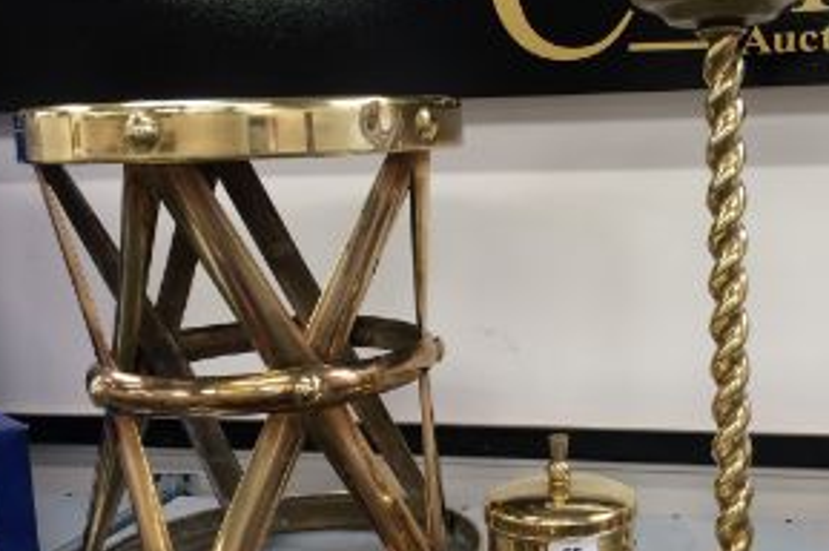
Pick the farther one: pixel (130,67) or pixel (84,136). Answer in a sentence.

Measured from the camera, the farther of pixel (130,67) and pixel (84,136) is pixel (130,67).

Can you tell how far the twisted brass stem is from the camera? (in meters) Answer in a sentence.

The twisted brass stem lies at roughly 1.145 metres from the camera.

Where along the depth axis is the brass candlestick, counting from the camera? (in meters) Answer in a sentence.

From the viewpoint of this photo, the brass candlestick is 1.108 metres away.

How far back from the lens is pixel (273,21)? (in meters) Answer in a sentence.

Pixel (273,21) appears at a camera distance of 1.487 metres.

